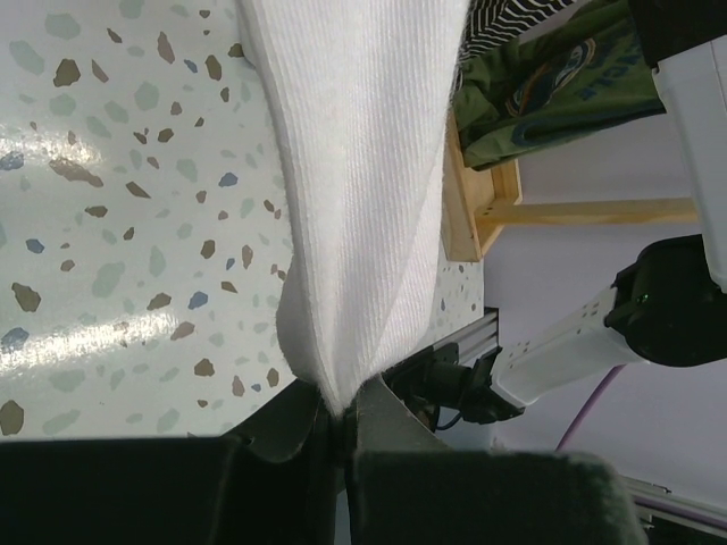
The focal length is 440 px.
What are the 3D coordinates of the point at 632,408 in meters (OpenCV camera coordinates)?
(0.454, 0.229, 0.761)

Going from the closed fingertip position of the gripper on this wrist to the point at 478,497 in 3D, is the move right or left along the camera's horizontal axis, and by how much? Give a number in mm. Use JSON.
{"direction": "right", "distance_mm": 16}

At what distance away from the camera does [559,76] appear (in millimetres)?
584

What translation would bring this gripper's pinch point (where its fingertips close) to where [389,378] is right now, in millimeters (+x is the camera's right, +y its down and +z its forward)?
(32, 110, 431)

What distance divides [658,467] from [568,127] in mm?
619

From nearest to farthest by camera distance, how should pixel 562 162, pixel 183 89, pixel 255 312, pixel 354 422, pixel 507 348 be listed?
1. pixel 354 422
2. pixel 183 89
3. pixel 255 312
4. pixel 507 348
5. pixel 562 162

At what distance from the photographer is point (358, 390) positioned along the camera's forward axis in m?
0.098

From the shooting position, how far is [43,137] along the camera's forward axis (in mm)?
263

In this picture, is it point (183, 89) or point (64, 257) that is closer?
point (64, 257)

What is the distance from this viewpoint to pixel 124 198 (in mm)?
303

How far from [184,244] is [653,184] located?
0.705 metres

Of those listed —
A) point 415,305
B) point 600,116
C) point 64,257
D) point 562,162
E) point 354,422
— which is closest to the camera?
point 354,422

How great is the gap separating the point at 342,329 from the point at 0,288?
0.253m

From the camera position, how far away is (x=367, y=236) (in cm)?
10.3

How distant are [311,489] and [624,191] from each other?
810 millimetres

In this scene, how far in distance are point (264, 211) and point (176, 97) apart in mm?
116

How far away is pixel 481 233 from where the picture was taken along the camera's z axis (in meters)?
0.723

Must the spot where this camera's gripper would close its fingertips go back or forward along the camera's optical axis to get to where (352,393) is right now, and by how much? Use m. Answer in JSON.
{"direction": "back", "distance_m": 0.052}

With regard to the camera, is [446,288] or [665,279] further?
[446,288]

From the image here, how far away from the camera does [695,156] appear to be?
0.270 meters

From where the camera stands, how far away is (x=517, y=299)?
2.831 feet

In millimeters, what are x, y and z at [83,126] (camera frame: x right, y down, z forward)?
(-184, -96, 280)

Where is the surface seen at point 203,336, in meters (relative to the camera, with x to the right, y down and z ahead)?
(-0.136, 0.049, 0.359)

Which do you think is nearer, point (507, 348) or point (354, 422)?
point (354, 422)

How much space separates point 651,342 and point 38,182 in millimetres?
444

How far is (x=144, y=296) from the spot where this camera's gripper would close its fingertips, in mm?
231

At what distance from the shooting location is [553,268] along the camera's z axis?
0.813m
